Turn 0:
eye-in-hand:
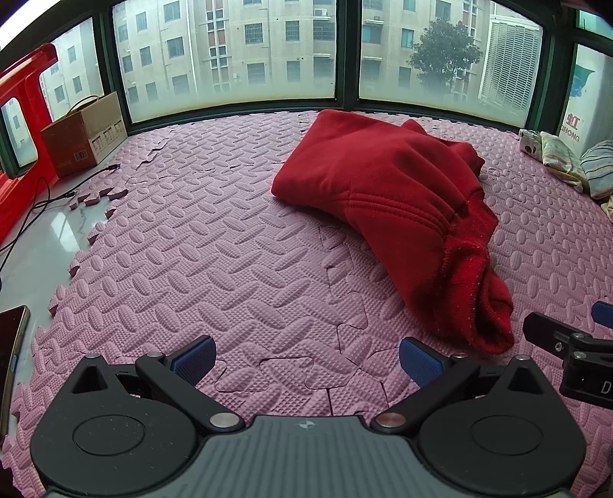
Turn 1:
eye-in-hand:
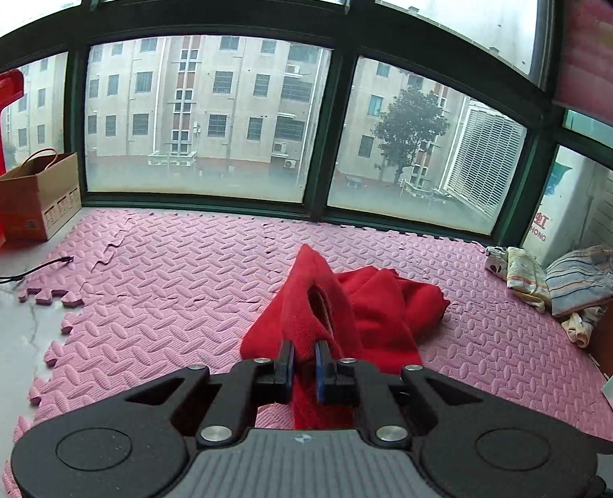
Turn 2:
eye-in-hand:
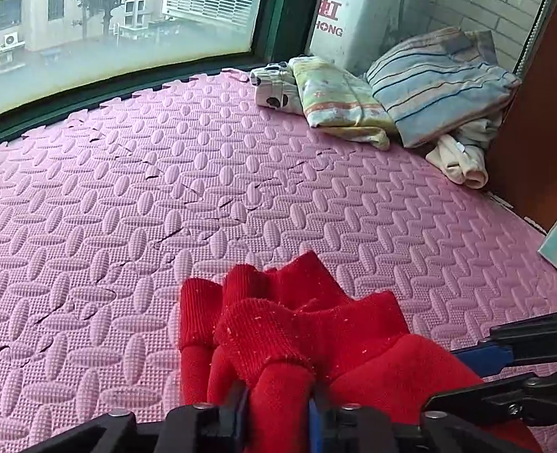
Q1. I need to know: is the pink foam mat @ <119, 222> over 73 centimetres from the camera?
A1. No

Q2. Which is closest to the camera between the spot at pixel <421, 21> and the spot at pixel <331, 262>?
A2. The spot at pixel <331, 262>

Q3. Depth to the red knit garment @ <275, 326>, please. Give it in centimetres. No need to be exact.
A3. 15 centimetres

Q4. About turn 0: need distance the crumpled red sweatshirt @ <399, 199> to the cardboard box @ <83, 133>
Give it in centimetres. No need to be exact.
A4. 64 centimetres

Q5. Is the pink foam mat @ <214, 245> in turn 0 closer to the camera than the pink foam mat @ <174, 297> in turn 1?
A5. Yes

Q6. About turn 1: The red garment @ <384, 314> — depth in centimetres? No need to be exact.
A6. 33 centimetres

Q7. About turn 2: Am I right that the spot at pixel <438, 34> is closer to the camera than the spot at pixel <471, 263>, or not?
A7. No

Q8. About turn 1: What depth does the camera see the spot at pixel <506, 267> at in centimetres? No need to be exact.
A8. 59 centimetres

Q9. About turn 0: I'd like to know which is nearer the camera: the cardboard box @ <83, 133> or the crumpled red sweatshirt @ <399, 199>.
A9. The crumpled red sweatshirt

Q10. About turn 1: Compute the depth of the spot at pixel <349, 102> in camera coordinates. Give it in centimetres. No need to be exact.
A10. 61 centimetres

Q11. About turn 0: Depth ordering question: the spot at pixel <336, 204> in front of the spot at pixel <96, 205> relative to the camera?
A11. Yes

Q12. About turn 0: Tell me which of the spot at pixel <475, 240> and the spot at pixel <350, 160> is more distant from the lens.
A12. The spot at pixel <350, 160>

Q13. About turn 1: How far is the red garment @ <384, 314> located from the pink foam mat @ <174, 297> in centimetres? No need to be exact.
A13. 27 centimetres

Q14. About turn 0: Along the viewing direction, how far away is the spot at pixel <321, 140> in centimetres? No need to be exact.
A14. 31 centimetres

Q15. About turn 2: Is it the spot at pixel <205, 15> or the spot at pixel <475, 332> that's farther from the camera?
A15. The spot at pixel <205, 15>

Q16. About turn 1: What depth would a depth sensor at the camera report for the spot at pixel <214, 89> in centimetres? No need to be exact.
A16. 56 centimetres

